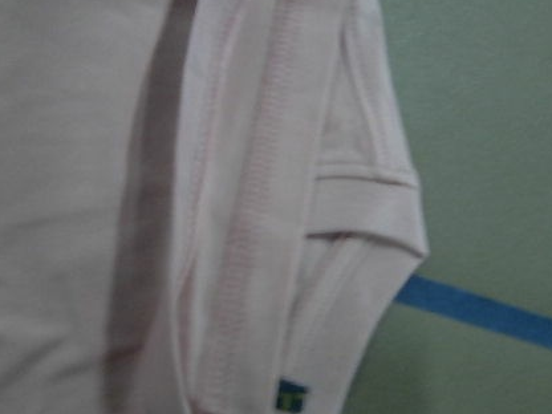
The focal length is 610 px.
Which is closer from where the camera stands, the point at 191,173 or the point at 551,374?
the point at 191,173

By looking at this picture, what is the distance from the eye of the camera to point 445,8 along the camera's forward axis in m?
0.214

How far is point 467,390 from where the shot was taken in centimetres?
18.3

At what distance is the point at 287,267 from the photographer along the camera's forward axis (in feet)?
0.564

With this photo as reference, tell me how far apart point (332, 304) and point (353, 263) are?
0.047 feet

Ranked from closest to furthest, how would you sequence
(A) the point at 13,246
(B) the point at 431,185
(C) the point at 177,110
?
(A) the point at 13,246
(C) the point at 177,110
(B) the point at 431,185

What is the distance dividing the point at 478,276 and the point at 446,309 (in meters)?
0.017

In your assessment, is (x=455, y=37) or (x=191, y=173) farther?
(x=455, y=37)

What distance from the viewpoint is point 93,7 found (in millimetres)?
174

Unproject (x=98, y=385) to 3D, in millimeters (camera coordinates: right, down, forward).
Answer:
(-43, 44, 150)

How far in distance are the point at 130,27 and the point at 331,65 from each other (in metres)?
0.060

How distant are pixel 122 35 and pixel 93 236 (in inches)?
2.26

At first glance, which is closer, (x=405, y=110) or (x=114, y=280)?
(x=114, y=280)

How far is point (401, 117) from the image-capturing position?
0.651 feet

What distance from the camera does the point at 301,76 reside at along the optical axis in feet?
0.621

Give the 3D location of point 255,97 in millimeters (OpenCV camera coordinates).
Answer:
(-6, -32, 183)

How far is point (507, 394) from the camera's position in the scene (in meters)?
0.186

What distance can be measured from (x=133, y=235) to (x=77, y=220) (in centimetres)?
1.4

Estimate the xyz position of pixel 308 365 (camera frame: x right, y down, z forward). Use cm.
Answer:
(0.9, 4.4, 16.9)

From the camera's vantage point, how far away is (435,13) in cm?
21.2

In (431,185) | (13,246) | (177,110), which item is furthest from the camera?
(431,185)

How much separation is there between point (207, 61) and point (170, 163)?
0.109ft

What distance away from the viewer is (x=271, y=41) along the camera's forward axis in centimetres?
18.9
